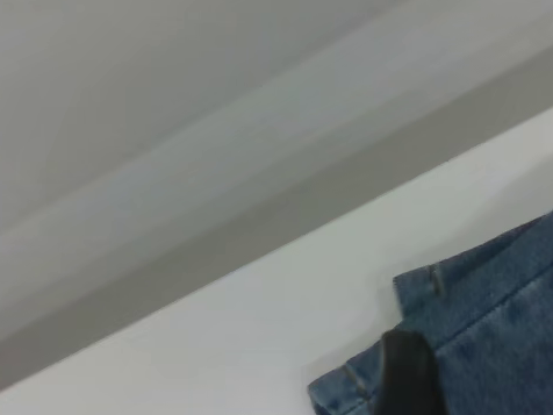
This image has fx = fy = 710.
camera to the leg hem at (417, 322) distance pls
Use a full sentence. The camera sees the leg hem at (417, 322) at a depth of 280 millimetres.
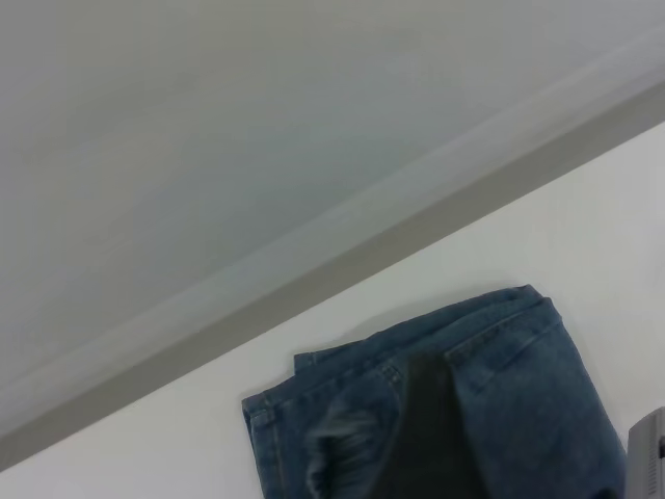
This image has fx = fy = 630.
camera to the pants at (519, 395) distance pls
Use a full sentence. The camera sees the pants at (519, 395) at a depth of 515 millimetres.
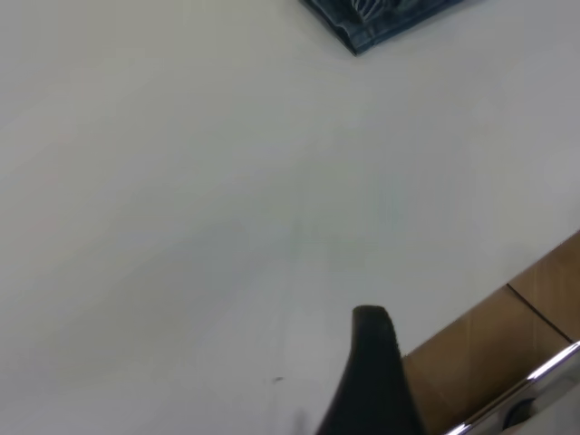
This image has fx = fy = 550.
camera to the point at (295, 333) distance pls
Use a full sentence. The camera sees the point at (295, 333) at a depth of 397 millimetres.
